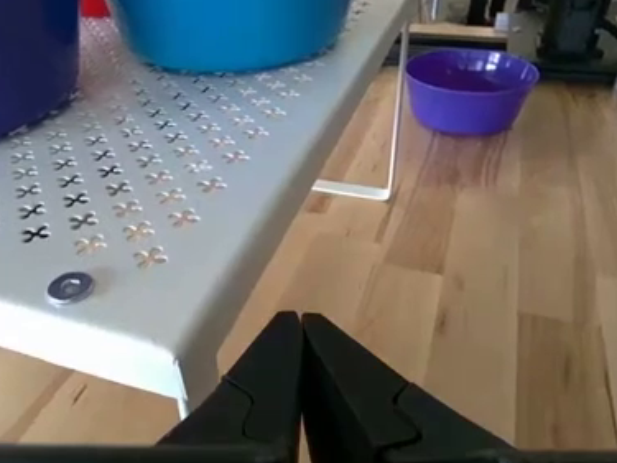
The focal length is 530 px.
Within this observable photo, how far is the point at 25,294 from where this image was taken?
0.368 ft

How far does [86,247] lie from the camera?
0.412 feet

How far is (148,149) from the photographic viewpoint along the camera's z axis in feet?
0.543

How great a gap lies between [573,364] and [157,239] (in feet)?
0.827

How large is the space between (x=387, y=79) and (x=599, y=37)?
0.240 metres

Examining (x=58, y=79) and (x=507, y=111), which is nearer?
(x=58, y=79)

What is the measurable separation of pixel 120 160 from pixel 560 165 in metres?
0.405

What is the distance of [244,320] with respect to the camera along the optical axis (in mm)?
317

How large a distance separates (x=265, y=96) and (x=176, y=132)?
0.130ft

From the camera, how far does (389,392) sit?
0.236ft

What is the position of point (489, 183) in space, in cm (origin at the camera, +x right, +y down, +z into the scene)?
(14.4, -3.8, 44.3)

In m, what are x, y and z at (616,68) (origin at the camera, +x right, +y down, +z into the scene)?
(0.318, -0.169, 0.588)

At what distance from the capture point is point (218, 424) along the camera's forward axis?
2.37 inches

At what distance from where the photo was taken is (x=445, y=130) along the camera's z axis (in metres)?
0.511

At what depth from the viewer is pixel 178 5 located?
0.191m

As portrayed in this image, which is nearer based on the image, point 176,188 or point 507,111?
point 176,188

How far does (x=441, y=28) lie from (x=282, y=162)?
0.658 m

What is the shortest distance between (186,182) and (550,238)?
0.309m

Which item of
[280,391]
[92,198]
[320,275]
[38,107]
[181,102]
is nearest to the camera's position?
[280,391]

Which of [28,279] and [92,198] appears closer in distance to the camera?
[28,279]

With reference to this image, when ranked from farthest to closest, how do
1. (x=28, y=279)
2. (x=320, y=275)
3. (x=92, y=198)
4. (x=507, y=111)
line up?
1. (x=507, y=111)
2. (x=320, y=275)
3. (x=92, y=198)
4. (x=28, y=279)

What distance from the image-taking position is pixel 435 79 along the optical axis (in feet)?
1.831

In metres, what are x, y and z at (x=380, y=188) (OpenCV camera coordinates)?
(0.057, -0.034, 0.436)
